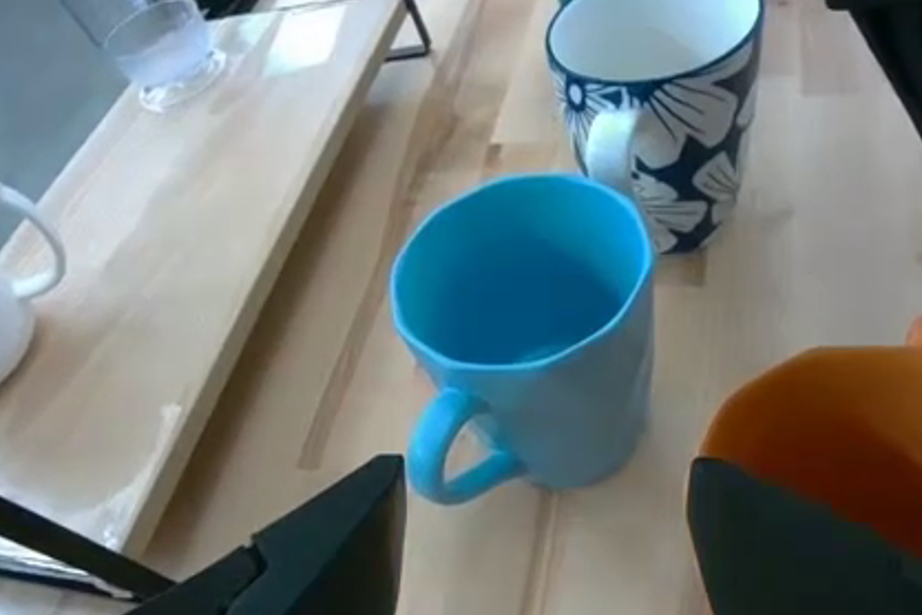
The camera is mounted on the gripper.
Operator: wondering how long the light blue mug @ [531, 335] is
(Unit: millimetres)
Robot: 117 mm.
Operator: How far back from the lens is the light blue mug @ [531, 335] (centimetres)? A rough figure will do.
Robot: 31 cm.
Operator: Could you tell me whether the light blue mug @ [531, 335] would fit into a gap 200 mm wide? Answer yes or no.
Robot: Yes.
